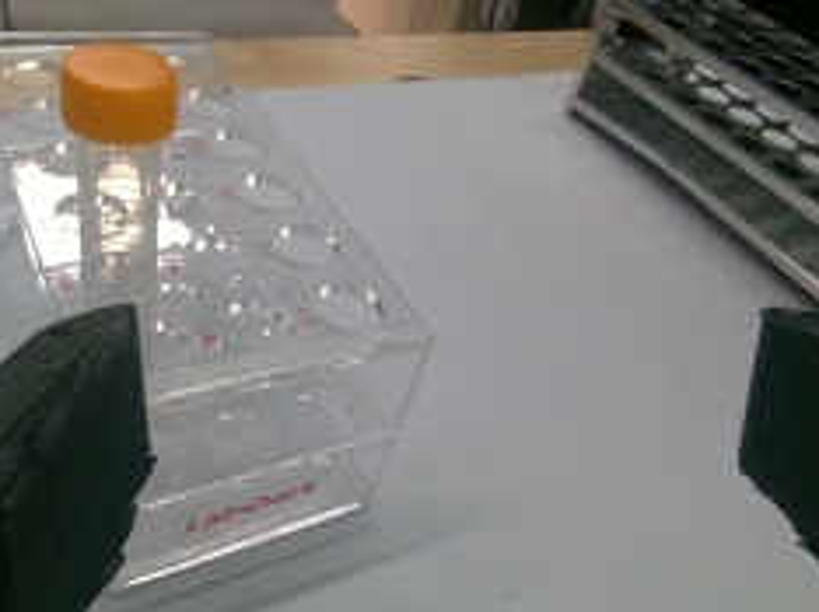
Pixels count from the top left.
- the orange cap seen at (x=117, y=78) breadth: 0.02 m
- the orange cap seen at (x=117, y=78) depth estimate: 0.13 m
